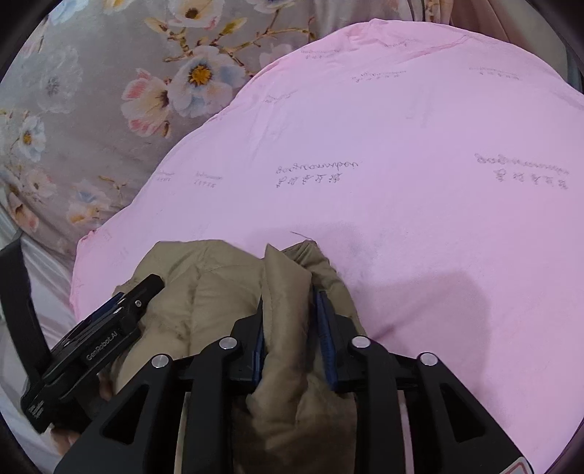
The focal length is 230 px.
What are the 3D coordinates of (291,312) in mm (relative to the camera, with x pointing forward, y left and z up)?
(93, 1, -29)

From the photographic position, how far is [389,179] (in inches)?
6.48

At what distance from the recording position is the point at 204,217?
297 mm

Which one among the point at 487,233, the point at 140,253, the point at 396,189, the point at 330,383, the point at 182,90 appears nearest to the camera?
the point at 330,383

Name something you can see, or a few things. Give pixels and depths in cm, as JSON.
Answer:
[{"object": "jacket", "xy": [204, 277], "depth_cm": 15.3}, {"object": "pink sheet", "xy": [420, 182], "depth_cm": 14.8}]

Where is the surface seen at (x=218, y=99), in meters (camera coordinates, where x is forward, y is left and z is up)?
(0.528, 0.214, 0.417)

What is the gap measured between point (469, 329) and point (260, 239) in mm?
181

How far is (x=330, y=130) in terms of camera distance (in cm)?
24.5

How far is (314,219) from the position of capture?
0.185 metres

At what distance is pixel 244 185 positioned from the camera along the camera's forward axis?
28.0cm

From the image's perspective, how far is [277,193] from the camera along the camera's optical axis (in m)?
0.231

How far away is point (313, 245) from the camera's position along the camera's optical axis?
0.477 ft

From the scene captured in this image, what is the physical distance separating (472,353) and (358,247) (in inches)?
3.98

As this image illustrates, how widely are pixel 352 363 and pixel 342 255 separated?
0.091 metres

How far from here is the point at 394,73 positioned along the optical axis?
0.842 ft

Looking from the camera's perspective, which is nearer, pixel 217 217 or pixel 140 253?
pixel 217 217

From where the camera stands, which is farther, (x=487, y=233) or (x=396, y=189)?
(x=396, y=189)

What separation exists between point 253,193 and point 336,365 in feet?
0.730
